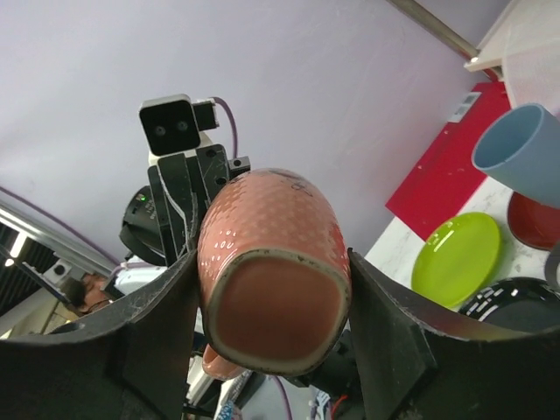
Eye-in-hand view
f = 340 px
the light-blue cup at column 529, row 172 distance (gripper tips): 30.3 centimetres
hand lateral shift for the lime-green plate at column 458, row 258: right 25.2 centimetres
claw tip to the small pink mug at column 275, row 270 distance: 4.0 centimetres
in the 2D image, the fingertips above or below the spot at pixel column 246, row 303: above
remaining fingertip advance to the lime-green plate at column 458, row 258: 17.2 centimetres
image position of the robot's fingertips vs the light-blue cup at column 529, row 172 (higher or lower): lower
